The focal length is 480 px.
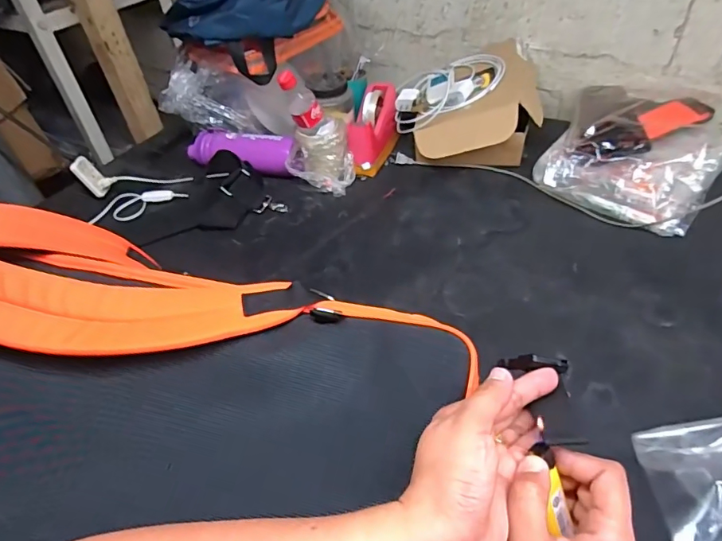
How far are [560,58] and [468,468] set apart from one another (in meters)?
1.024

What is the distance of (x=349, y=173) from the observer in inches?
36.74

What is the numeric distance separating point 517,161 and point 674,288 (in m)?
0.366

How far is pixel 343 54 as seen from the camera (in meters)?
1.082

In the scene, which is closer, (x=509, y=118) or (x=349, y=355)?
(x=349, y=355)

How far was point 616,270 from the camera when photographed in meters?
0.720

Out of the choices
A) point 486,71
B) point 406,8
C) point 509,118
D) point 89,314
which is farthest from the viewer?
point 406,8

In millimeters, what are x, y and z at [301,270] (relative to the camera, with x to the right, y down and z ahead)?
(-97, 1, 775)

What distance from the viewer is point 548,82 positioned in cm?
106.6

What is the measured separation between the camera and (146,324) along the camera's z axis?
403 millimetres

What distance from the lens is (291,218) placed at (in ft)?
2.882

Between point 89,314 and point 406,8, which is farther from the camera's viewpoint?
point 406,8

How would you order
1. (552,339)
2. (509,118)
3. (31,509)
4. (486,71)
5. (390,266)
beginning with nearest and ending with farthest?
(31,509), (552,339), (390,266), (509,118), (486,71)

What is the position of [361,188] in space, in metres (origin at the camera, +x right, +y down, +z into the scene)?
(0.000, -0.161, 0.931)

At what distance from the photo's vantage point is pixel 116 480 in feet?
1.156

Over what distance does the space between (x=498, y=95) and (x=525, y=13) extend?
25.3 cm

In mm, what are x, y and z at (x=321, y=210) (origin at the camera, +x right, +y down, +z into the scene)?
(-75, -113, 894)

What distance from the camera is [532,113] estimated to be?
0.885 metres

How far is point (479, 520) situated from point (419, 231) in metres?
0.627

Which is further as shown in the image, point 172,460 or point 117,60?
point 117,60

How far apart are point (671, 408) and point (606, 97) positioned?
0.650m

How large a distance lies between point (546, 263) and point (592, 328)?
0.453 ft

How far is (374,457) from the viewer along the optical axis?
1.099ft
